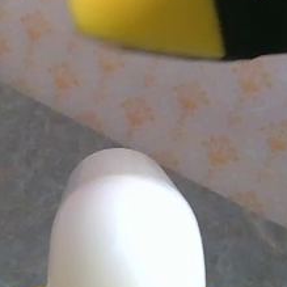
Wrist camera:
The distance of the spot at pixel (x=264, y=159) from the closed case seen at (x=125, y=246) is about 71 cm.
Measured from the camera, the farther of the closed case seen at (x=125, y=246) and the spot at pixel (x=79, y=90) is the spot at pixel (x=79, y=90).
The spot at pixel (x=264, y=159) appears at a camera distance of 76 cm.
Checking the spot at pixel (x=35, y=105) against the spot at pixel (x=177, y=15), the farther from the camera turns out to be the spot at pixel (x=35, y=105).
